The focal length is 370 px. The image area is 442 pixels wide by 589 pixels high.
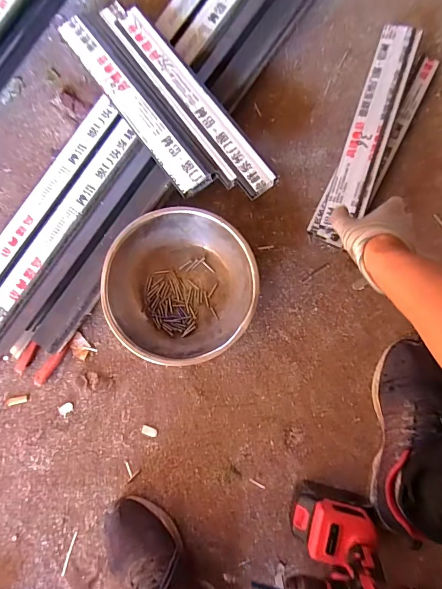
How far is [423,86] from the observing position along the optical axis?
2.027ft

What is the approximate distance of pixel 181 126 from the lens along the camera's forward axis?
1.909ft

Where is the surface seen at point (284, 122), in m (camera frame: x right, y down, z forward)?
(0.112, -0.301, 0.650)

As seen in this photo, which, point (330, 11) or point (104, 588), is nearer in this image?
point (104, 588)

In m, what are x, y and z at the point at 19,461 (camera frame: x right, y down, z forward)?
(-0.336, 0.278, 0.619)

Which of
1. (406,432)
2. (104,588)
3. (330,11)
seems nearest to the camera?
(406,432)

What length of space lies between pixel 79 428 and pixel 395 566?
54.5 cm

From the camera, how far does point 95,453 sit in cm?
61.6

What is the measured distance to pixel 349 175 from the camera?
0.587 m

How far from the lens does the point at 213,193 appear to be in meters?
0.647

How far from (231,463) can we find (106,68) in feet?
2.231

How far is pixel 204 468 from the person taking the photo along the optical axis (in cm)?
60.9

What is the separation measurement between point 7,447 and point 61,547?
0.184 meters

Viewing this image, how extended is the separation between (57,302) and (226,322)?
275mm

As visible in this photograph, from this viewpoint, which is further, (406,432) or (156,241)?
(156,241)

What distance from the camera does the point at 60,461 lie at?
0.617 m

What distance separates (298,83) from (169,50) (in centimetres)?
22.7

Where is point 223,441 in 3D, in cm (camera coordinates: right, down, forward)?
(0.4, 24.1, 61.1)

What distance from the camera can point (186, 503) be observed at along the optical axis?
60.5 centimetres

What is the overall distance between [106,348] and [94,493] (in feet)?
0.778

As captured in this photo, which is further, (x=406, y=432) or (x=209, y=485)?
(x=209, y=485)

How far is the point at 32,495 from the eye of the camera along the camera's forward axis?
0.612 meters

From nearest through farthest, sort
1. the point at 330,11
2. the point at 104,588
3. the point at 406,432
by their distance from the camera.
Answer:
the point at 406,432 → the point at 104,588 → the point at 330,11
